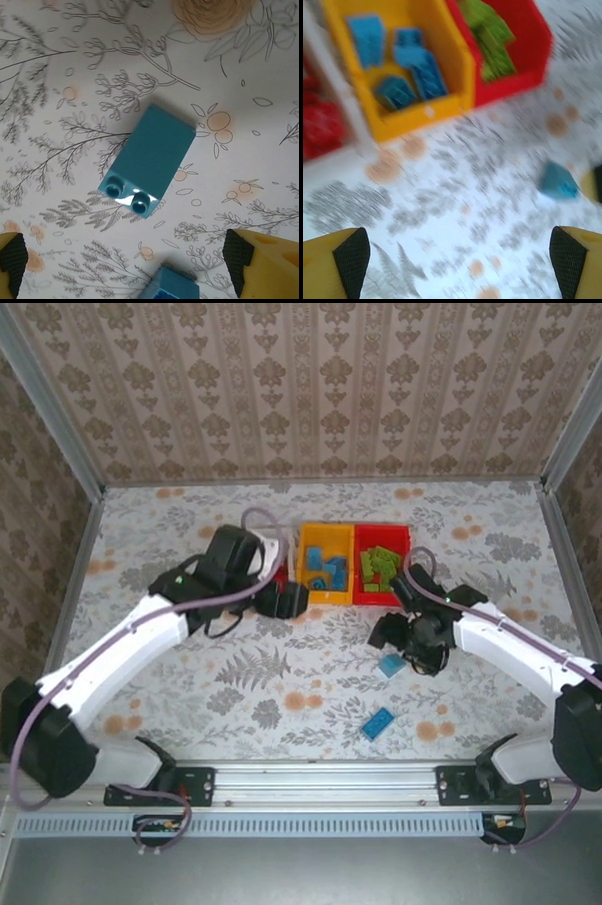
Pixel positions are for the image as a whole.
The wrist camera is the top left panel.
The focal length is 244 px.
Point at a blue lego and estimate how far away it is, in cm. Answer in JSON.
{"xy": [149, 161], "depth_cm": 13.1}
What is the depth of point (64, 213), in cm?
20.0
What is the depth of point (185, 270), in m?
0.188
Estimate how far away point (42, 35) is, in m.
0.149
